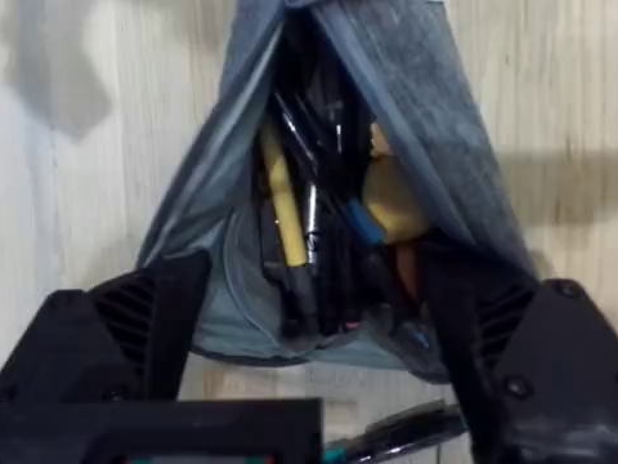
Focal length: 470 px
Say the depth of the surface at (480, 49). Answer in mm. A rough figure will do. 223 millimeters
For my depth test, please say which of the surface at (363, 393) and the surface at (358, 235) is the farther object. the surface at (363, 393)
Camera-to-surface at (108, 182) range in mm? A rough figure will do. 279 millimeters
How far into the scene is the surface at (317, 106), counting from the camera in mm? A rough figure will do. 208 millimeters
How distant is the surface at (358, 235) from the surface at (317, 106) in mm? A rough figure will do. 61 millimeters
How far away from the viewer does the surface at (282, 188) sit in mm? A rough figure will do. 216 millimeters
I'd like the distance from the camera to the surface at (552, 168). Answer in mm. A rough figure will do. 223 millimeters
